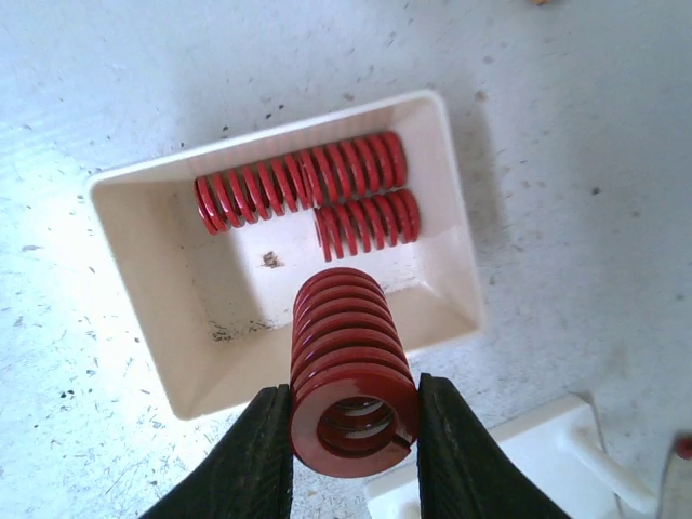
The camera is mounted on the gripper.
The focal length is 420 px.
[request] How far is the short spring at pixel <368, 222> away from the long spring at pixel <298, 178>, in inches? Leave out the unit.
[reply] 1.6
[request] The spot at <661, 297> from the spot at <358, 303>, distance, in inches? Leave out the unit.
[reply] 10.7
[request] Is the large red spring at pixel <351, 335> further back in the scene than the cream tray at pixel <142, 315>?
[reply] nope
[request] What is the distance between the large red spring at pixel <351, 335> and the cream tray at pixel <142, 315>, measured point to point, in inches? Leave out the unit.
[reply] 4.2
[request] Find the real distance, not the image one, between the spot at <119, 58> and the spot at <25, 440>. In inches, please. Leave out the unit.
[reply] 8.5
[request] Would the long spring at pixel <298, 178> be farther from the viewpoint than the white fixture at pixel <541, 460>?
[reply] nope
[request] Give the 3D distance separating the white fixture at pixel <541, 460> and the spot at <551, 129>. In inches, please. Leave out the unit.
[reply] 8.6
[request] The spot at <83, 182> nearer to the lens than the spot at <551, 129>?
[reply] yep
